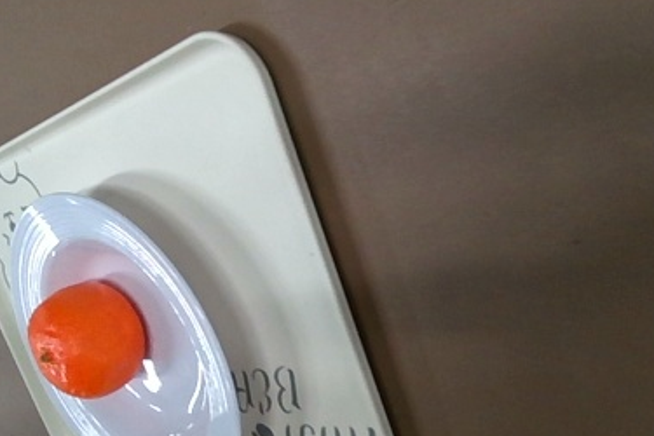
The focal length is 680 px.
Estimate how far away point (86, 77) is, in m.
0.402
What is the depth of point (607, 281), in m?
0.259
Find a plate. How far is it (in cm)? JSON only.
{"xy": [164, 435], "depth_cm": 49.1}
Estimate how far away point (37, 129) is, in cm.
42.7
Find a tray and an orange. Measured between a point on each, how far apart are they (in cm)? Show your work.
Tray: pixel (180, 143), depth: about 36.8 cm
Orange: pixel (88, 342), depth: about 41.2 cm
Difference across the image: about 13.2 cm
Depth difference = 41.2 - 36.8 = 4.4 cm
Distance = sqrt(difference across the image^2 + depth difference^2) = sqrt(13.2^2 + 4.4^2) = 13.9 cm
